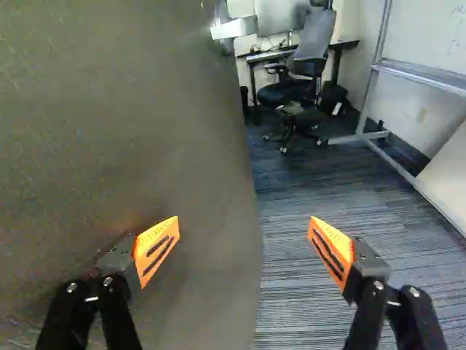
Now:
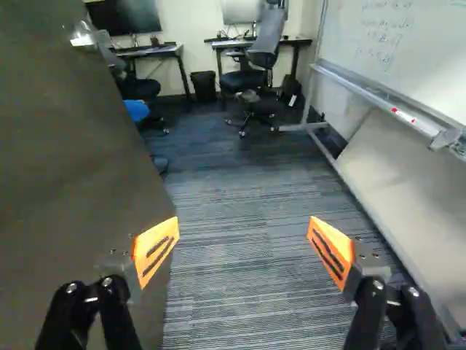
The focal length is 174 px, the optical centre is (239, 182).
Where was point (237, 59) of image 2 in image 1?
[271, 71]
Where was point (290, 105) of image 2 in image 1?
[334, 114]
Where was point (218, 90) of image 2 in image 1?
[251, 105]
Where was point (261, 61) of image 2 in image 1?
[306, 69]
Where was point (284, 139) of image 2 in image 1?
[335, 154]
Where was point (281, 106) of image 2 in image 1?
[323, 116]
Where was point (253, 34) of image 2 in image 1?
[289, 43]
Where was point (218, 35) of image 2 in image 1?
[251, 49]
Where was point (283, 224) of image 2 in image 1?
hidden
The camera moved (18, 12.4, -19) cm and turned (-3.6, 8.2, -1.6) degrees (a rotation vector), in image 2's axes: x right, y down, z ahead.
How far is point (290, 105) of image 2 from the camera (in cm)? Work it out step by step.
In image 1: (334, 114)
Lens distortion: small
Without the rotation = (334, 114) rotated by (3.6, -8.2, 1.6) degrees = (308, 108)
Shift in x = 308 - 290 = 18 px
Pixels from centre = 308 - 239 = 69 px
Depth = (focal length * move right - pixels from centre * move ahead) / shift = (174 * 18 - 69 * (-19)) / 18 = (3132 - (-1311)) / 18 = 4443 / 18 = 246.8 cm
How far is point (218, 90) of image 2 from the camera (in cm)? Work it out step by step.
In image 1: (251, 105)
Lens distortion: small
Without the rotation = (251, 105) rotated by (3.6, -8.2, 1.6) degrees = (228, 92)
Shift in x = 228 - 218 = 10 px
Pixels from centre = 228 - 239 = -11 px
Depth = (focal length * move right - pixels from centre * move ahead) / shift = (174 * 18 - (-11) * (-19)) / 10 = (3132 - 209) / 10 = 2923 / 10 = 292.3 cm
